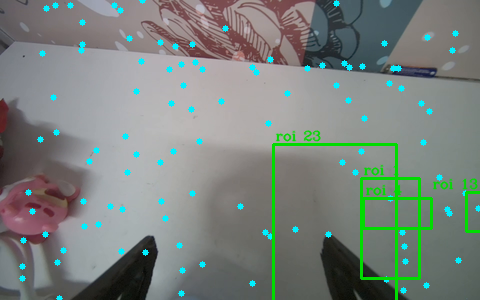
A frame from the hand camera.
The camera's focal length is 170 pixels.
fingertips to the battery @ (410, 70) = 24 cm.
